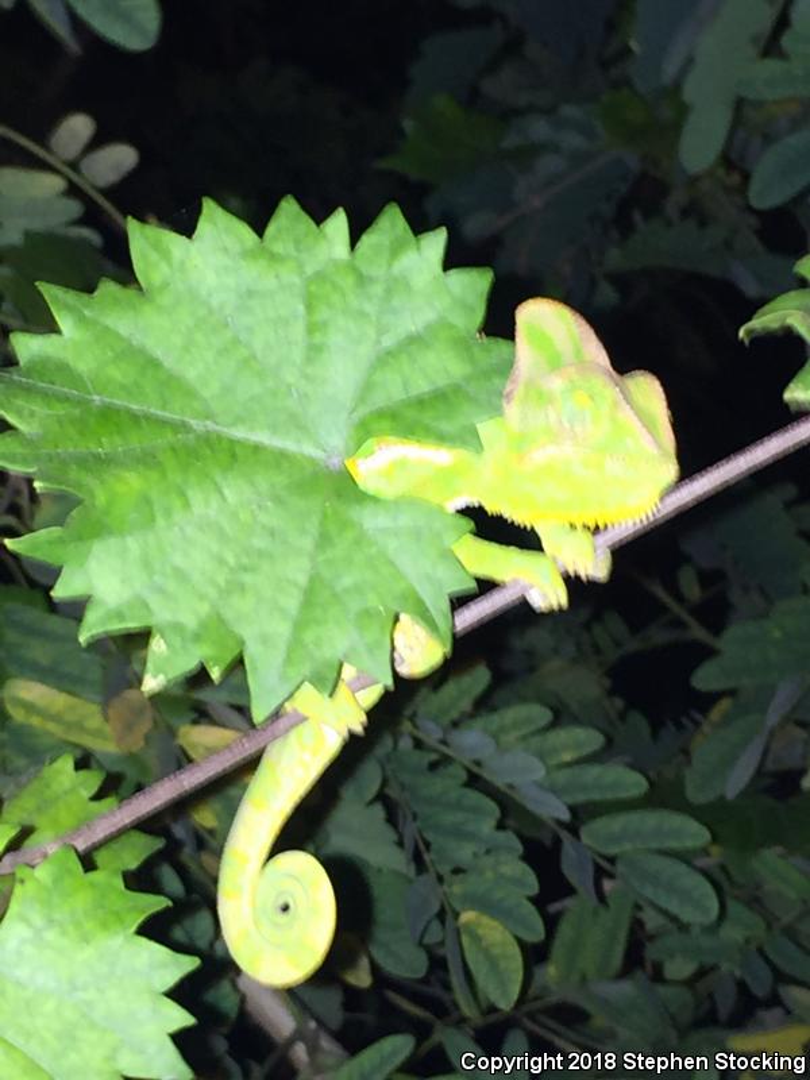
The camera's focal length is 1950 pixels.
wondering how long the green leaflet at (644, 832) is
Reply in plain English.
It measures roughly 2.2 centimeters.
What distance separates the green leaflet at (644, 832) from the camera? Reply in plain English.
Somewhere near 33.7 centimeters.
